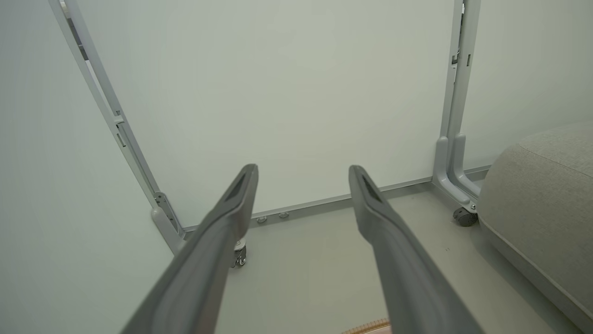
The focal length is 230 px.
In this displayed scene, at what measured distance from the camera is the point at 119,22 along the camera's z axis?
1.582ft

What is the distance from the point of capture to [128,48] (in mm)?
507

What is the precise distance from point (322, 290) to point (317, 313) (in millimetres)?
58

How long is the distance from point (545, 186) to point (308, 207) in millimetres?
588

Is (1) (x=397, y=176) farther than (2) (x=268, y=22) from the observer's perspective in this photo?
Yes

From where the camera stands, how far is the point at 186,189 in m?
0.689

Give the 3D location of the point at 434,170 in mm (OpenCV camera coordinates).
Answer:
(483, 34, 791)

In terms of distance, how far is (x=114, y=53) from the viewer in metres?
0.505

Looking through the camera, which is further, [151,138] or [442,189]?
[442,189]

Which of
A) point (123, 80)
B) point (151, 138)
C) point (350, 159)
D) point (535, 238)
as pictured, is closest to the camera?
point (535, 238)

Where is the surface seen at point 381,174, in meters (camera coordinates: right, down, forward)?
(0.289, 0.046, 0.776)

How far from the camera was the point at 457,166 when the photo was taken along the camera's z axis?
2.536 feet

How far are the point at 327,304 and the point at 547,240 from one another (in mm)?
466

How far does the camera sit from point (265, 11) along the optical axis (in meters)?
0.523

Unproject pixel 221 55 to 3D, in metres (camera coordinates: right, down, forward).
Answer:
(-0.183, -0.257, 0.548)

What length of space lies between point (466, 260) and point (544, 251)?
7.80 inches

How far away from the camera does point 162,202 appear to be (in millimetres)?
681

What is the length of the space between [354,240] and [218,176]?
17.96 inches

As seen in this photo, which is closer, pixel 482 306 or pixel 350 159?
pixel 482 306

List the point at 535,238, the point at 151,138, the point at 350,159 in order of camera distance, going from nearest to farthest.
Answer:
the point at 535,238, the point at 151,138, the point at 350,159

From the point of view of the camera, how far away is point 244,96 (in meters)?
0.599

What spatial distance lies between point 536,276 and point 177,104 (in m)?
0.896

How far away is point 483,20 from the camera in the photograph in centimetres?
60.1
